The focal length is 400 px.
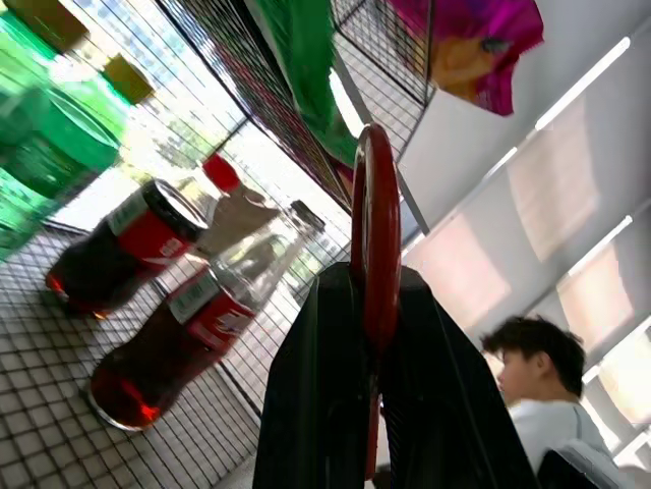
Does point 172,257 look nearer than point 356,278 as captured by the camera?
No

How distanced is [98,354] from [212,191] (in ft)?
0.470

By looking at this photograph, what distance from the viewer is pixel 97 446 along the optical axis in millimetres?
229

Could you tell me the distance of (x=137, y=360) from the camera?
264mm

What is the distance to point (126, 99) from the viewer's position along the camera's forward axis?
24.5cm

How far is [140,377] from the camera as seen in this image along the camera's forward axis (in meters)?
0.262

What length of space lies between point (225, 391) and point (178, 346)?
5.70 inches

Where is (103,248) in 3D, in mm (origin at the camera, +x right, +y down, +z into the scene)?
(-162, 4, 293)

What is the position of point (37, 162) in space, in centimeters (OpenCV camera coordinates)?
(-15.5, -4.3, 21.5)

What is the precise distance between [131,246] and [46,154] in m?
0.090

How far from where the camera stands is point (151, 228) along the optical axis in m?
0.288

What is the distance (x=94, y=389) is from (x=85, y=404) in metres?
0.013

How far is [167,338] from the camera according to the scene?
0.260 metres

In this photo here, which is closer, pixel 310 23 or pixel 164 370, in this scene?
pixel 310 23

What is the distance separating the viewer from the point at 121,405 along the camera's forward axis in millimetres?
258

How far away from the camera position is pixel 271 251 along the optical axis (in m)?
0.270

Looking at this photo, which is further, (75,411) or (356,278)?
(75,411)

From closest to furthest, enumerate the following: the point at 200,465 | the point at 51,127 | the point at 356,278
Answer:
1. the point at 356,278
2. the point at 51,127
3. the point at 200,465

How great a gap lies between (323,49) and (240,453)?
324mm

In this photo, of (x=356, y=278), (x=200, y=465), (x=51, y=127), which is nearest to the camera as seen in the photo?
(x=356, y=278)

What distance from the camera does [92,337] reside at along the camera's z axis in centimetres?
29.3

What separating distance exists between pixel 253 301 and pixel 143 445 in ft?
0.385

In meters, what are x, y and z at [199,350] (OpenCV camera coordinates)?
(-0.081, 0.071, 0.262)
